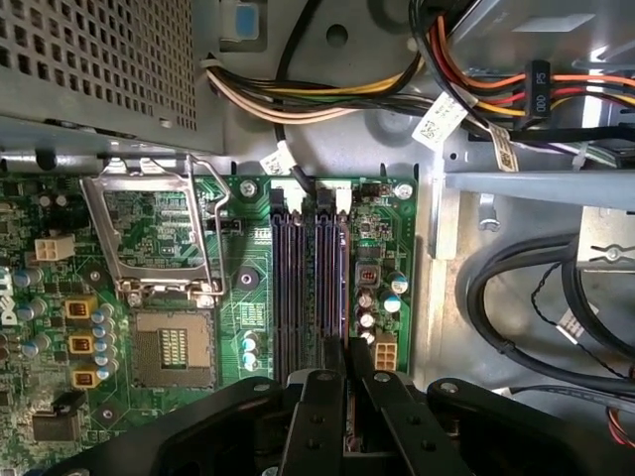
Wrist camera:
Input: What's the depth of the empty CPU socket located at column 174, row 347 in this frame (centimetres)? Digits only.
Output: 19.7
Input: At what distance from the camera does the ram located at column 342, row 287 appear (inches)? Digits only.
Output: 7.2
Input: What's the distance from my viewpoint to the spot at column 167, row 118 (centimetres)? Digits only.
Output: 12.2
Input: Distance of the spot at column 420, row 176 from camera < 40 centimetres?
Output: Yep
